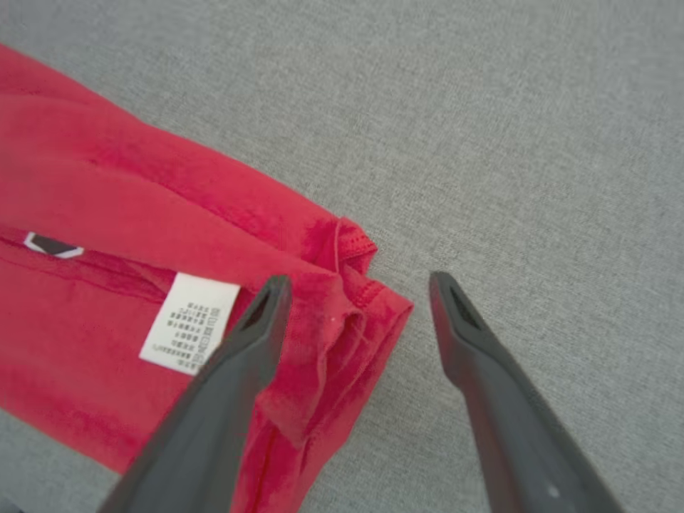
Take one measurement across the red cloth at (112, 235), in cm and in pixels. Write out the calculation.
Physical size ~ 13.9 cm
Endpoints: (21, 418), (164, 132)
Size in the image = sqrt((164 - 21)**2 + (418 - 132)**2) = 320 px
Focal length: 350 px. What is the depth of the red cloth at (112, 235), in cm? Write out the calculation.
Depth = focal length * physical size / size in the image = 350 * 13.9 / 320 = 15.2 cm
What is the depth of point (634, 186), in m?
0.170
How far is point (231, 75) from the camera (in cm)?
17.5
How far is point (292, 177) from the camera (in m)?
0.165
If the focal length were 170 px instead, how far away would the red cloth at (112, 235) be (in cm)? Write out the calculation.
Depth = focal length * physical size / size in the image = 170 * 13.9 / 320 = 7.4 cm
